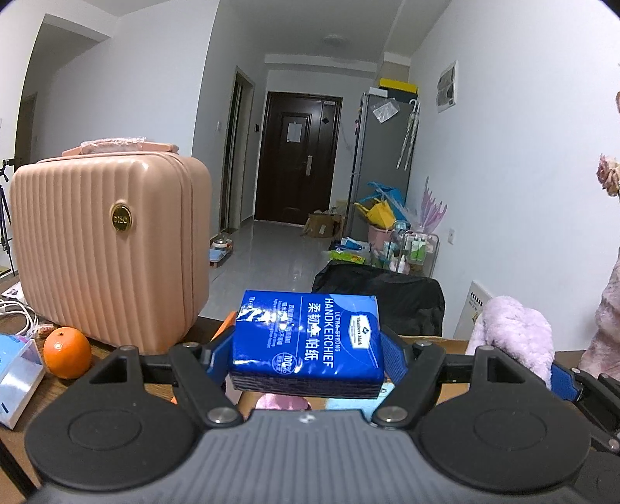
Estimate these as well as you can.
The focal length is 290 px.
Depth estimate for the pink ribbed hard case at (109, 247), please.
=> 10 inches
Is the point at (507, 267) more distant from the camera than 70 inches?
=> no
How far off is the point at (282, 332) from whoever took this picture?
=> 5 inches
